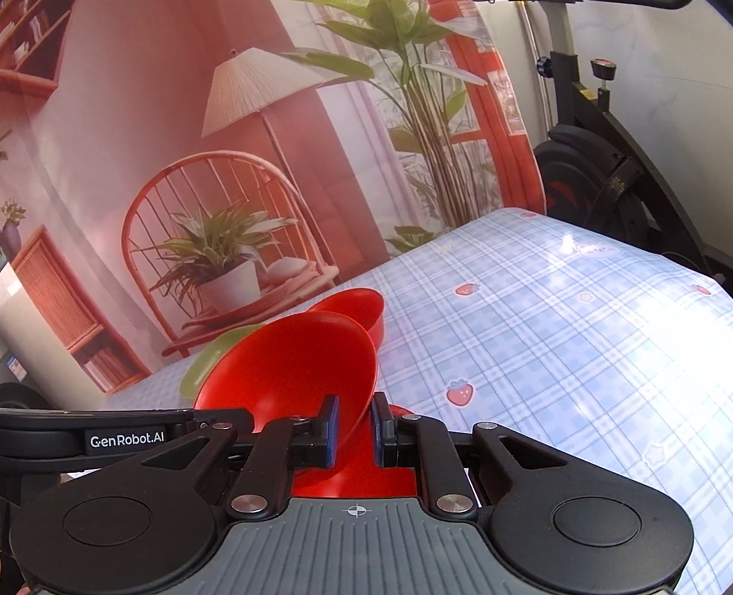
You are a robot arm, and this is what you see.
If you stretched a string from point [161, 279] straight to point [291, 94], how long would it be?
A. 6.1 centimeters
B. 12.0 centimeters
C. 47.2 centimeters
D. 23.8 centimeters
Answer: C
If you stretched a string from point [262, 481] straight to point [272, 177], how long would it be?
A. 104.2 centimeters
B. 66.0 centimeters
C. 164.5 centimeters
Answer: B
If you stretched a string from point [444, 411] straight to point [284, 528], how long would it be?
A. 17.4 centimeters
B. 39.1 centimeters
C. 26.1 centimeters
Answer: C
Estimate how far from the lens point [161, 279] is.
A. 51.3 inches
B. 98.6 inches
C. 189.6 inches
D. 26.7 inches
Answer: D
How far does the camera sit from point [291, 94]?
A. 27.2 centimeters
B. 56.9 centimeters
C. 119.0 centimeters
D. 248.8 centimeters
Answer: B
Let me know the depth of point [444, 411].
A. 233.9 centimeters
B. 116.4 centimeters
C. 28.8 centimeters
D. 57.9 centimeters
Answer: C
